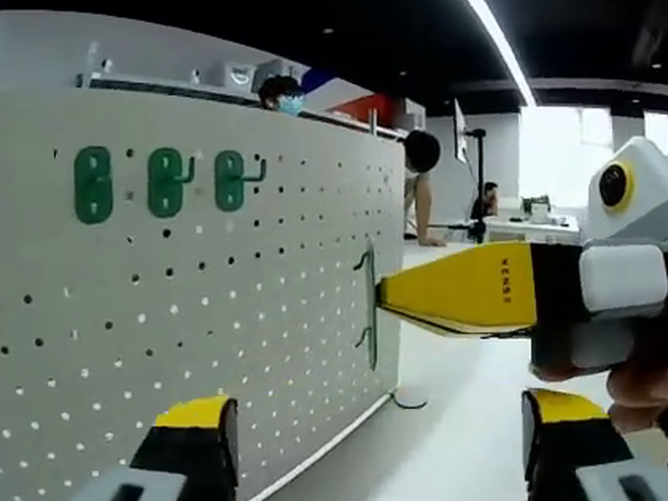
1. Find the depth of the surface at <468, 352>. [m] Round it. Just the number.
0.60
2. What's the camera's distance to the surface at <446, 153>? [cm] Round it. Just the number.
525
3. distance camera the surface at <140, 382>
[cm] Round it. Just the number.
19
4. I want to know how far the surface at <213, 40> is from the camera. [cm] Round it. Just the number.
250
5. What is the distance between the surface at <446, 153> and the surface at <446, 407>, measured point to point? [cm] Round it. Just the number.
543
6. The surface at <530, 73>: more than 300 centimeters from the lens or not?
yes
